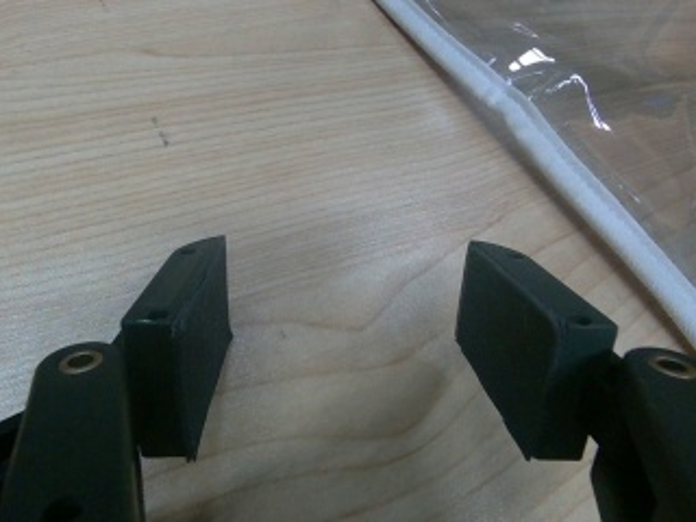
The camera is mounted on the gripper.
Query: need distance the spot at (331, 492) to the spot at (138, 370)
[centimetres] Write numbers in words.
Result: Five centimetres.
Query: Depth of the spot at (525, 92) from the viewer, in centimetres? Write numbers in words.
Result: Eighteen centimetres.
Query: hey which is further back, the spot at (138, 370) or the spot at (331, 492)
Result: The spot at (331, 492).
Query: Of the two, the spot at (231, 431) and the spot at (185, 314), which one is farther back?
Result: The spot at (231, 431).
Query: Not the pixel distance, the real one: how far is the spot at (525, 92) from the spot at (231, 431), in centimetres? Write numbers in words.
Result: Fifteen centimetres.
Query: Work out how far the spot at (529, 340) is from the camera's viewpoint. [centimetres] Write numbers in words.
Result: Eight centimetres.
